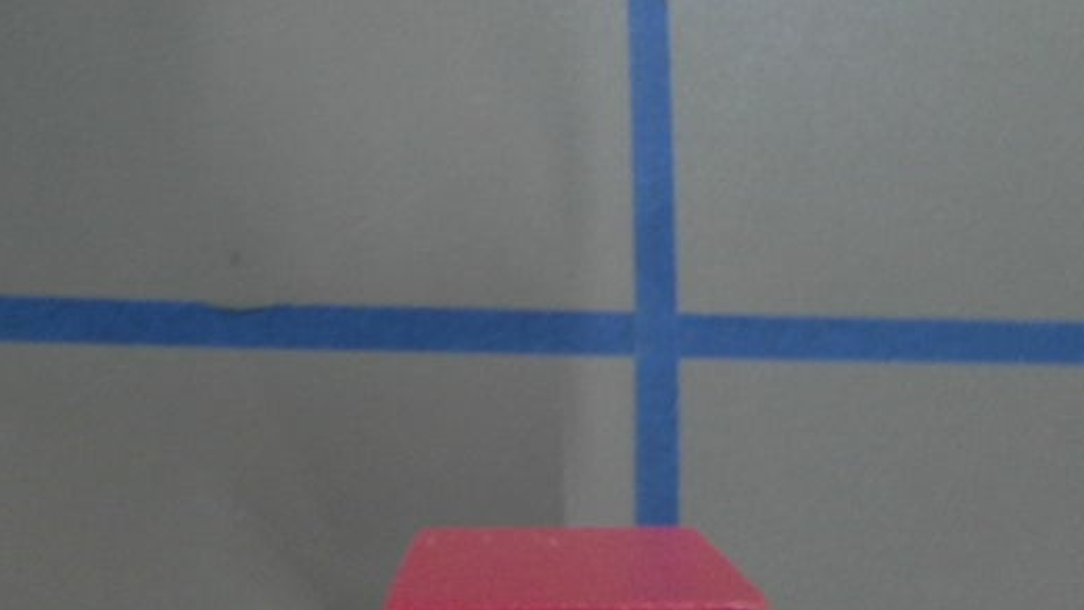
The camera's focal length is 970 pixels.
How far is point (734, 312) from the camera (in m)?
0.226
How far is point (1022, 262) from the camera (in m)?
0.232
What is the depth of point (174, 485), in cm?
21.3
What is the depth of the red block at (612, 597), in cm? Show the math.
True span ≈ 5.2 cm
Opposite edges: (389, 597), (761, 597)
Span in the image = 761 − 389 = 372 px
Depth = focal length × true span / span in the image = 970 × 5.2 / 372 = 13.6 cm
